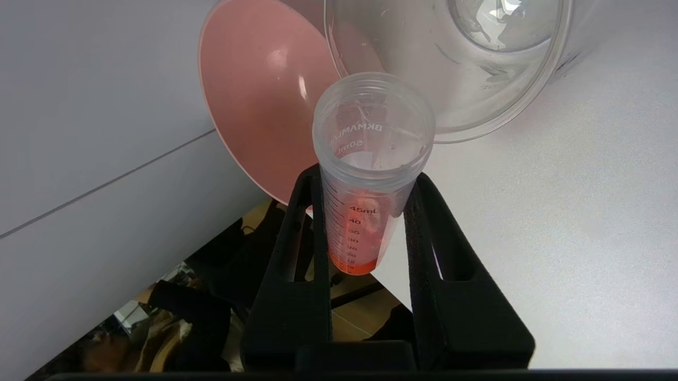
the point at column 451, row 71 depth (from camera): 219 millimeters
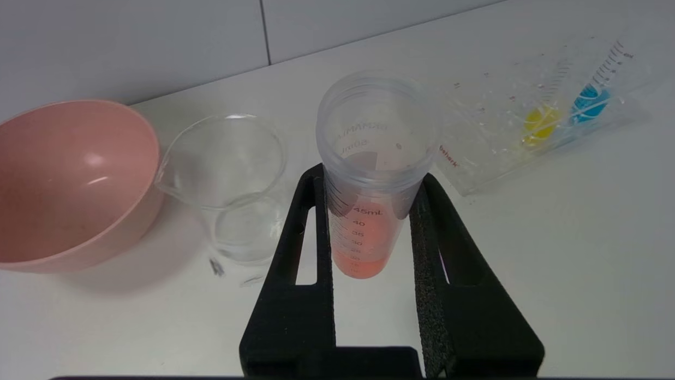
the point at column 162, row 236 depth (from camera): 319 millimeters
